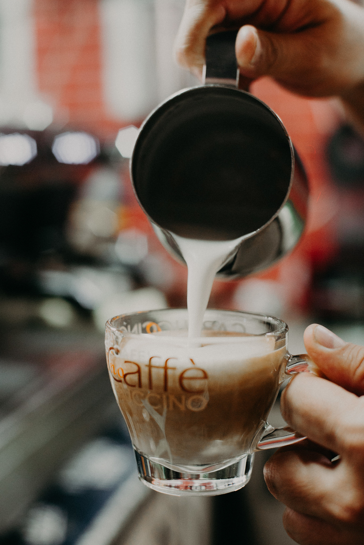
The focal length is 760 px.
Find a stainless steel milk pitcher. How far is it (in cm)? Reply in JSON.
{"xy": [222, 169], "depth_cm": 36.7}
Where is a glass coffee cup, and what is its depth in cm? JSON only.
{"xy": [200, 394], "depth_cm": 33.4}
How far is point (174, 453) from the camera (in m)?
0.349
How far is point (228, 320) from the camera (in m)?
0.397
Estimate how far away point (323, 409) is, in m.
0.332
